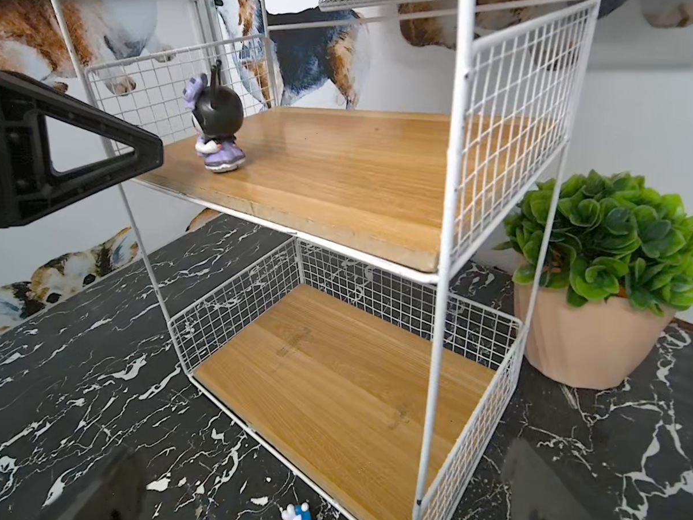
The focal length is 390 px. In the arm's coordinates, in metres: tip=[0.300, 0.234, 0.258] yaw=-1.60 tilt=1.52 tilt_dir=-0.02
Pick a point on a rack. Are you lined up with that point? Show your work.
Rack: at (458, 135)
Spot straight below the gripper: below the image
Gap right in the image ≈ 0.047 m
Gap up in the image ≈ 0.062 m
Image right, in the arm's axes = (cos(yaw), sin(yaw)) = (cos(-1.60), sin(-1.60)) = (-0.029, -1.000)
Image up, in the arm's axes = (-sin(yaw), cos(yaw)) = (1.000, -0.029)
Move = gap right × image right + gap up × image up = 0.047 × (-0.029, -1.000) + 0.062 × (1.000, -0.029) = (0.061, -0.049) m
Goal = tip + move = (0.300, 0.234) + (0.061, -0.049) = (0.361, 0.185) m
Length of the move = √(0.061² + (-0.049)²) = 0.078 m
Lined up (within 0.02 m)? 0.078 ≥ 0.02, so no
